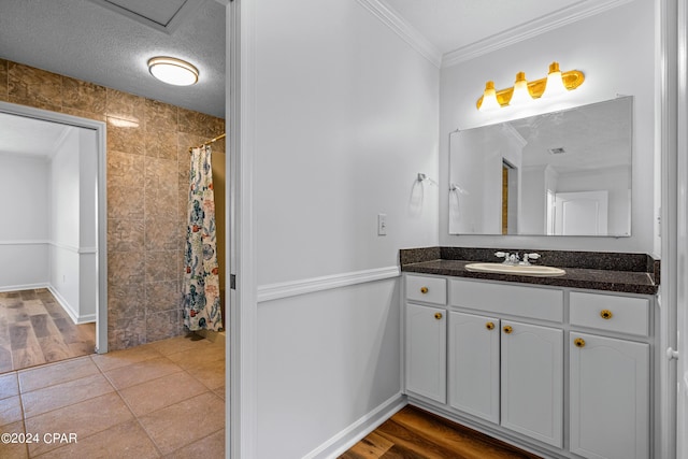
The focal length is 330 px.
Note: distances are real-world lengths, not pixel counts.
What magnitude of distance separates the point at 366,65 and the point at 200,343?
2.91m

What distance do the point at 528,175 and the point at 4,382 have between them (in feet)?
13.0

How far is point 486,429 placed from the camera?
70.4 inches

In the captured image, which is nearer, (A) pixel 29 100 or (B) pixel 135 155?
(A) pixel 29 100

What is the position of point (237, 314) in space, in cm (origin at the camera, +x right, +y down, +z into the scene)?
(-41, 32, 125)

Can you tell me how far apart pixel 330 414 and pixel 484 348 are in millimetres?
867

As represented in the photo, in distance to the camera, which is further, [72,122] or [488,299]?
[72,122]

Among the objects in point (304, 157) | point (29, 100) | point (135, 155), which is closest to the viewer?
point (304, 157)

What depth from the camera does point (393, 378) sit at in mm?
2029

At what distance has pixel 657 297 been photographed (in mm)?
1307

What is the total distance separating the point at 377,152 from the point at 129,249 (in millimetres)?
2568

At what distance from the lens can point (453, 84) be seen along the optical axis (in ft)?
8.02

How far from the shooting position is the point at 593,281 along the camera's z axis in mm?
1454

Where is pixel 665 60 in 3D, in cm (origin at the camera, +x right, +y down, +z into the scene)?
(105, -55, 107)

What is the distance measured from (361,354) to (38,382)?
2.43 m

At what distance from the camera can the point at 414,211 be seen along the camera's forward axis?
2.22 m

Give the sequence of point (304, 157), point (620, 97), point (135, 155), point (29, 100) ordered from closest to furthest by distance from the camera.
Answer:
point (304, 157)
point (620, 97)
point (29, 100)
point (135, 155)

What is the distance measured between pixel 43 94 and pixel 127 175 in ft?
2.68

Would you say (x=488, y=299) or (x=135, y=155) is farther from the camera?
(x=135, y=155)

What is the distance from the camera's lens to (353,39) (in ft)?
5.76

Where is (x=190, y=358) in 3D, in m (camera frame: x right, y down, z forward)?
(-1.33, 1.12, 2.85)

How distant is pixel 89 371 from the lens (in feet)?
8.45

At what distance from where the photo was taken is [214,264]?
10.5ft
